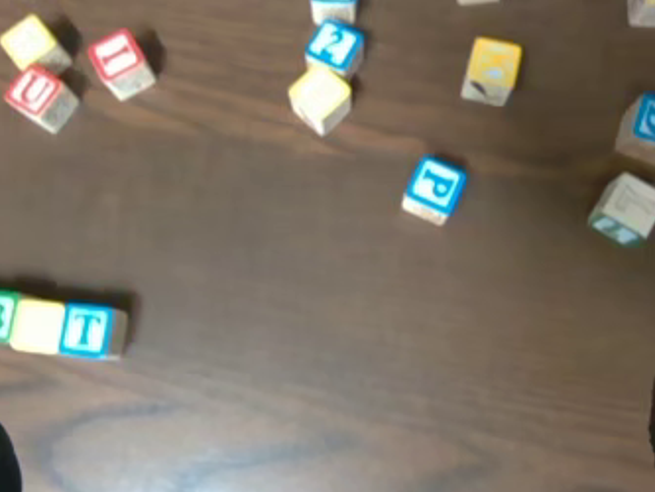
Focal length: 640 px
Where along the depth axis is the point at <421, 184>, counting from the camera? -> 39.5 centimeters
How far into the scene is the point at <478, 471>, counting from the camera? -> 39.0 centimeters
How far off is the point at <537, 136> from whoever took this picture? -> 42.9 centimeters
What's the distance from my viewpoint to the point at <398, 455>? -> 39.4 centimeters
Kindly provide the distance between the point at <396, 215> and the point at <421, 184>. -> 3.5 centimeters
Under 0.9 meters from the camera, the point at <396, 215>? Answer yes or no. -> Yes
